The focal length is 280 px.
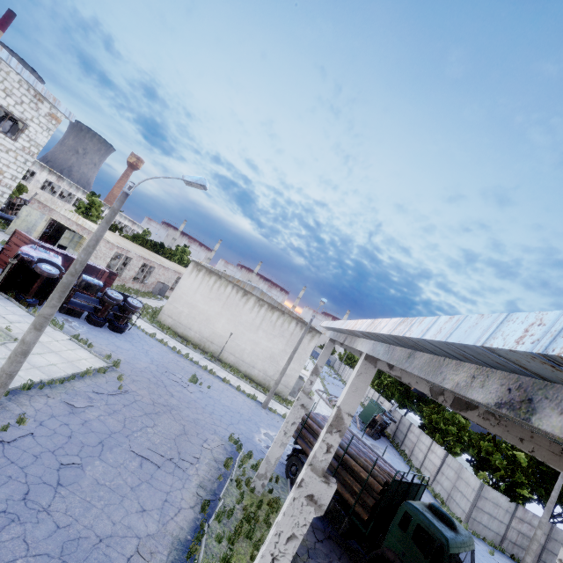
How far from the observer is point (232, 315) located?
30.5 meters

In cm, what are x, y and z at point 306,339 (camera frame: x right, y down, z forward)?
(265, 608, 2972)

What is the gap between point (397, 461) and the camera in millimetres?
30422

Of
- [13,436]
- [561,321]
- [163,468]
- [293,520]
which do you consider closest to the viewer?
[561,321]

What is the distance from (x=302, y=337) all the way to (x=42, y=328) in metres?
18.1

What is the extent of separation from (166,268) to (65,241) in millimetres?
16547

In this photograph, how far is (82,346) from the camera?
55.1ft

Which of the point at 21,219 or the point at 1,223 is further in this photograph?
the point at 1,223

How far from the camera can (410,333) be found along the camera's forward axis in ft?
9.86

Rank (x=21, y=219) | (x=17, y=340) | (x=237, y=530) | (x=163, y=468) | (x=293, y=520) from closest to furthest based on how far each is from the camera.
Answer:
(x=293, y=520), (x=237, y=530), (x=163, y=468), (x=17, y=340), (x=21, y=219)

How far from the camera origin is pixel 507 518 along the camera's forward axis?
2261cm

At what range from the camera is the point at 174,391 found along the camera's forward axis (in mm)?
17922

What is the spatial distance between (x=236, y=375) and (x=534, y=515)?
88.8ft

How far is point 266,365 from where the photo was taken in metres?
29.5

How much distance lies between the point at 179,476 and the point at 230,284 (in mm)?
21193

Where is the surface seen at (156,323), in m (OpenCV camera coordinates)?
(-13.36, 4.45, 30.00)

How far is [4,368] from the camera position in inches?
358

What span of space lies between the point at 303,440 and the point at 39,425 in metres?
11.9

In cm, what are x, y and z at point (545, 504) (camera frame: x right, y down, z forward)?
(2186, 1844, 2328)

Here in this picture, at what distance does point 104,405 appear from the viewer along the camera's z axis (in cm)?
1279

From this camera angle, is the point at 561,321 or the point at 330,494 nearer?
the point at 561,321

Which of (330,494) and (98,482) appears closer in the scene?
(330,494)

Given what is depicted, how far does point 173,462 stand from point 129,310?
13428mm
